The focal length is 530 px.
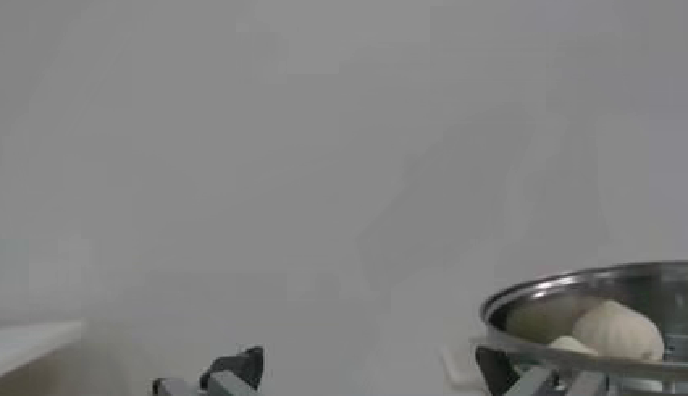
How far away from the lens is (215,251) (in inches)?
26.07

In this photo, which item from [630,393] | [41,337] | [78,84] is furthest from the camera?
[78,84]

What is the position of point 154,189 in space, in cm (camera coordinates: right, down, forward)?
(-23.7, -0.9, 66.3)

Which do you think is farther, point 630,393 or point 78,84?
point 78,84

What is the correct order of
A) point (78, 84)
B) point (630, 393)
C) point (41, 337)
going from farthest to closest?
point (78, 84), point (41, 337), point (630, 393)

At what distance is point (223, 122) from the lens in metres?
0.657

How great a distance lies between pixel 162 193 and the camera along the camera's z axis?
0.662 m

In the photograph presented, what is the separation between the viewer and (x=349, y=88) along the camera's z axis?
649 millimetres

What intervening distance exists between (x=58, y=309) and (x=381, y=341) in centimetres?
41.6

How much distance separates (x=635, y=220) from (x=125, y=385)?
26.58 inches

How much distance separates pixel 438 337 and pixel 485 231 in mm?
144

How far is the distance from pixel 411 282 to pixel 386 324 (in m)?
0.062

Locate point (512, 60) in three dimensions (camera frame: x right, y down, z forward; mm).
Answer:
(200, -162, 639)

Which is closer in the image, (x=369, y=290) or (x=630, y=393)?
(x=630, y=393)

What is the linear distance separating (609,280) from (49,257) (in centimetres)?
65.2

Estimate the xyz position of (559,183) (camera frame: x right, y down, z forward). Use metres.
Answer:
(0.260, -0.017, 0.642)

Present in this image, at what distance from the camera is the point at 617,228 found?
25.25 inches

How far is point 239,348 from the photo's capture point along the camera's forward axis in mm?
666

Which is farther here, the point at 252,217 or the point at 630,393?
the point at 252,217

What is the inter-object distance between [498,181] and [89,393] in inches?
23.15

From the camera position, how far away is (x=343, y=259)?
657 millimetres

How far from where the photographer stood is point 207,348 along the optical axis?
66.8 centimetres

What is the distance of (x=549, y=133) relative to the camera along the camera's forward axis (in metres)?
0.640
